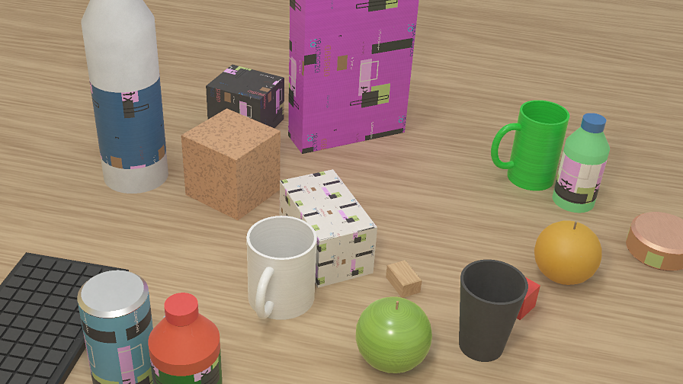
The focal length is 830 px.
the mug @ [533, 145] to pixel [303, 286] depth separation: 8 inches
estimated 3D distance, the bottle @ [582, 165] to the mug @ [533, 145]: 3 inches
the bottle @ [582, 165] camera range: 43 inches
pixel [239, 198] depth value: 42 inches
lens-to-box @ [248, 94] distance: 48 inches
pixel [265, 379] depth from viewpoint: 34 inches
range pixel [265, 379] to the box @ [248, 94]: 19 inches
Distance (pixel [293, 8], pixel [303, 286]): 16 inches
